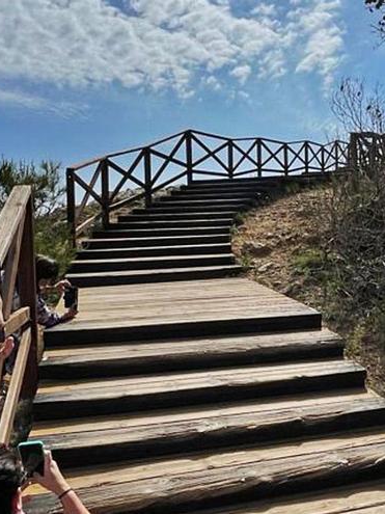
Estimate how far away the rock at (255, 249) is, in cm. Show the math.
Opposite edges: (242, 247), (272, 250)
True span ≈ 40.6 cm
Span in the image = √((272 − 242)² + (250 − 247)²) = 30 px
Focal length ≈ 500 px
Depth = focal length × true span ÷ span in the image = 500 × 40.6 ÷ 30 = 676.7 cm
